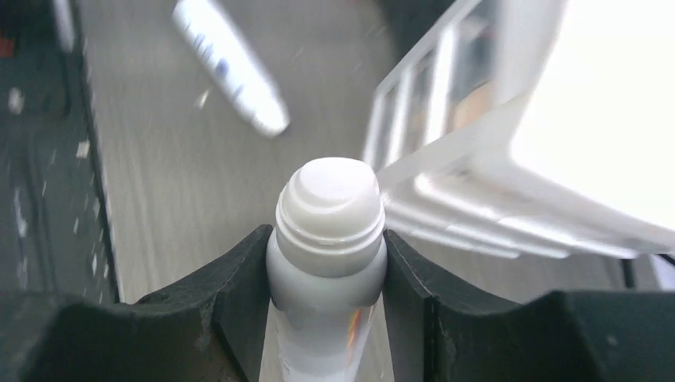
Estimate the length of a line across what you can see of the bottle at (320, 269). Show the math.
True size ≈ 4.0 cm
Edges: (267, 269), (385, 269)
Apparent size = 385 − 267 = 118 px
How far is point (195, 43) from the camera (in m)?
0.339
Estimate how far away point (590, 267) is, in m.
0.479
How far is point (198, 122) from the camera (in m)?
0.349
